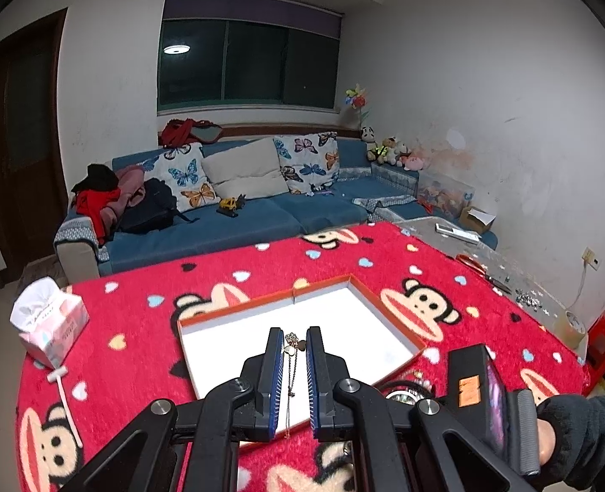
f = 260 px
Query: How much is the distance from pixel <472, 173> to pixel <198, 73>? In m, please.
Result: Roughly 2.703 meters.
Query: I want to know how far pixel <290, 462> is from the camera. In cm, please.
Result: Somewhere near 20.1 centimeters.
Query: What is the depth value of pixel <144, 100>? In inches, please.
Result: About 55.8 inches.
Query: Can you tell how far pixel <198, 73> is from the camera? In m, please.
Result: The camera is 2.043 meters from pixel <198, 73>.
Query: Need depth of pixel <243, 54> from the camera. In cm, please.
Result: About 218.8 centimeters.
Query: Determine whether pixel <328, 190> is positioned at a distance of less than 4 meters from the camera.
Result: Yes
